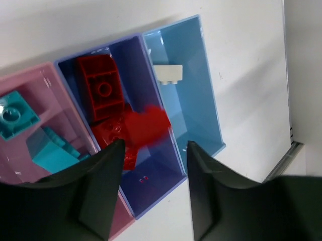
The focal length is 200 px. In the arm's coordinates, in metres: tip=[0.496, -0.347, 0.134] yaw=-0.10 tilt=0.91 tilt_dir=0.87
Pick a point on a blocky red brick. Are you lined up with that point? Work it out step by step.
Blocky red brick: at (103, 93)
Going straight down, the gripper lands at: (112, 127)
Offset right in the image ≈ -0.014 m
Offset up in the image ≈ 0.037 m
Image right, in the arm's axes = (cos(yaw), sin(yaw)) = (cos(-0.10), sin(-0.10)) = (0.995, -0.100)
Image up, in the arm's axes = (-sin(yaw), cos(yaw)) = (0.100, 0.995)
Move = offset right × image right + offset up × image up = -0.014 × (0.995, -0.100) + 0.037 × (0.100, 0.995) = (-0.010, 0.038) m
New position = tip + move = (0.496, -0.347) + (-0.010, 0.038) = (0.486, -0.309) m
Distance to move = √((-0.010)² + 0.038²) = 0.039 m
Lined up (within 0.02 m)? 0.039 ≥ 0.02, so no
